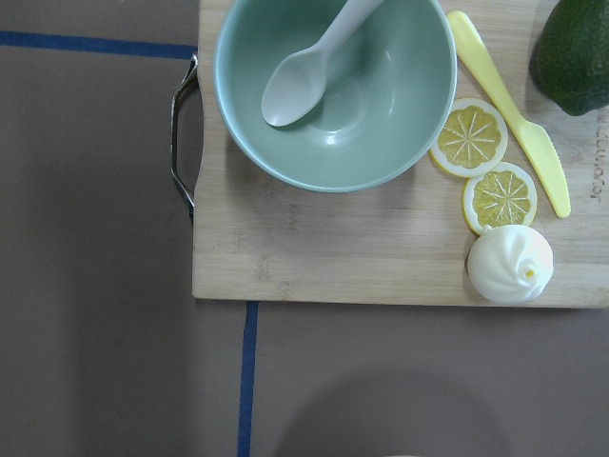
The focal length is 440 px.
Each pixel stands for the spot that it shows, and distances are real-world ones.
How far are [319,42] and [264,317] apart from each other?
0.648 feet

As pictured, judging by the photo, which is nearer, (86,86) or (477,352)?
(86,86)

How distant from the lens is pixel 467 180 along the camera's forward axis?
0.333m

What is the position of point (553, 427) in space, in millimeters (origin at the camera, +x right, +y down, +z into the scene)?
(202, 164, 357)

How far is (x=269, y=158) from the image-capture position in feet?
0.870

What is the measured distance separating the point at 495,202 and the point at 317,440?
9.06 inches

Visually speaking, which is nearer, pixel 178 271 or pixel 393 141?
pixel 393 141

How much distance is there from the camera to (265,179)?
321 millimetres

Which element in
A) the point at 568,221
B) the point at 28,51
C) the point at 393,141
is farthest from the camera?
the point at 568,221

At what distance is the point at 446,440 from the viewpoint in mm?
352

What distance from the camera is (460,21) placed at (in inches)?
12.62

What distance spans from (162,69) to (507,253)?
0.279 metres

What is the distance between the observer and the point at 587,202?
343 millimetres

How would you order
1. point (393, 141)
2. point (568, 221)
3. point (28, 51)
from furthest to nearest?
point (568, 221)
point (28, 51)
point (393, 141)

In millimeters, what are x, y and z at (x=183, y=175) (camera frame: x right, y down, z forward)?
(-90, -38, 324)

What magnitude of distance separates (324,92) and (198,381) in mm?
230

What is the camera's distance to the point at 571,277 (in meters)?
0.346

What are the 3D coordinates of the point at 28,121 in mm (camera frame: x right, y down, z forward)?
(-199, -76, 314)

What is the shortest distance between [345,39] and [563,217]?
0.722 ft

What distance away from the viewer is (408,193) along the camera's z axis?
330mm

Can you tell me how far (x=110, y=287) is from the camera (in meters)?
0.326

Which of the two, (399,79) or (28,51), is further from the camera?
(28,51)

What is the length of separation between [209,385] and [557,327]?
277 millimetres
